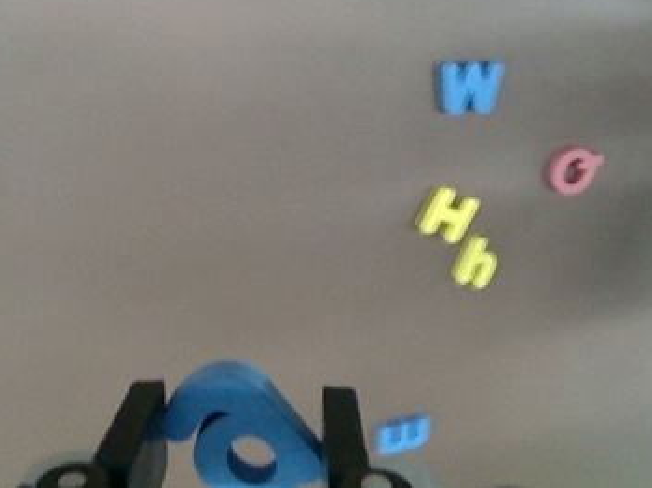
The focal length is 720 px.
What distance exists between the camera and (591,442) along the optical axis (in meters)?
0.620

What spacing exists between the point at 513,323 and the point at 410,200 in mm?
138

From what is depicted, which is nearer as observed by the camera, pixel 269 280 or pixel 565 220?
pixel 269 280

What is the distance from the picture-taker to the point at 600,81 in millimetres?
473

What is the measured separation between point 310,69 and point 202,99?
64 millimetres

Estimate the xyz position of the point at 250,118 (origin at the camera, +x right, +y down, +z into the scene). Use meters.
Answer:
(-0.043, -0.071, 0.403)

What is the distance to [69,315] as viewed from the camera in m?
0.416

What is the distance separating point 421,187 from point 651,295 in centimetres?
23.2

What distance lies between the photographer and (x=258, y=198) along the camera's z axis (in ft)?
1.395

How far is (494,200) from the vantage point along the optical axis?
1.589 ft

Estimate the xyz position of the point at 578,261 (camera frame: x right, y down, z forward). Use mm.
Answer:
(181, 11, 532)

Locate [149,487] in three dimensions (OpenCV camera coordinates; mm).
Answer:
(-35, 48, 148)

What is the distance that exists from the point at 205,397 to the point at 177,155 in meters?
0.262

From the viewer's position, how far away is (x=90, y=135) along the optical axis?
14.81 inches

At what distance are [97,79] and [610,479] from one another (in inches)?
21.30

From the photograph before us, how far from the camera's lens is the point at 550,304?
0.540m

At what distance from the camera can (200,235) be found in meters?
0.423

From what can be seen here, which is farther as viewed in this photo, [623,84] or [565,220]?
[565,220]

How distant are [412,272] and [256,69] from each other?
177 mm

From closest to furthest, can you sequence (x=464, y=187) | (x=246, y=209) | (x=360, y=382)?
(x=246, y=209) → (x=464, y=187) → (x=360, y=382)

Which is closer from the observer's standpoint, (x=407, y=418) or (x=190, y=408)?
(x=190, y=408)

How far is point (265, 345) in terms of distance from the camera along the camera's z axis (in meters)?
0.472

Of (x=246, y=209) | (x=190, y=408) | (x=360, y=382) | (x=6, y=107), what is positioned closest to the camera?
(x=190, y=408)
